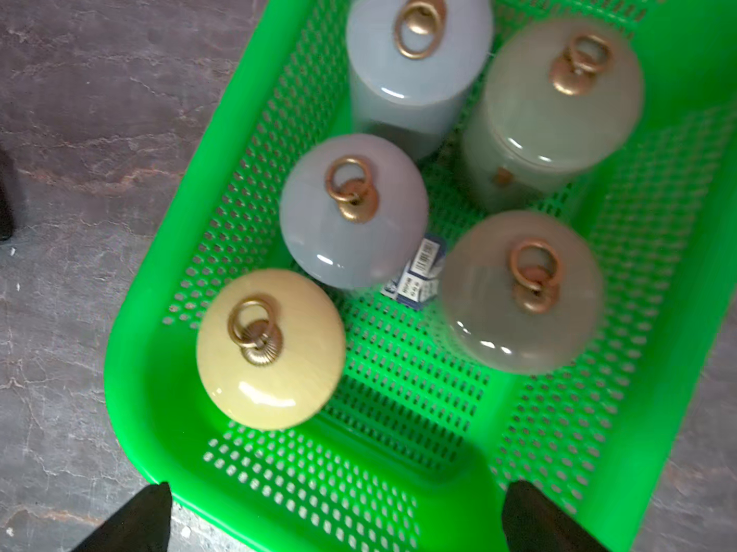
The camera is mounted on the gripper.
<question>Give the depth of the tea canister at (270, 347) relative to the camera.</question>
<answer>about 17.3 centimetres</answer>
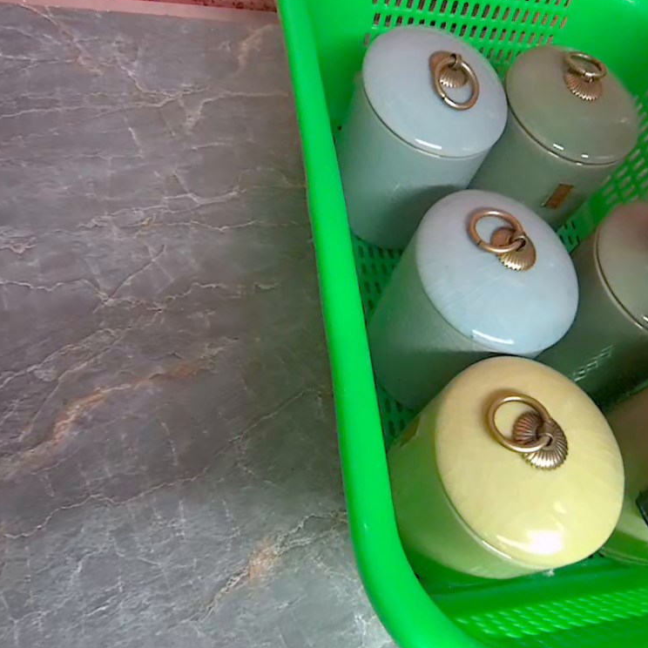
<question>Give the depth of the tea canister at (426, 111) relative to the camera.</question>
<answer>about 28.6 centimetres</answer>
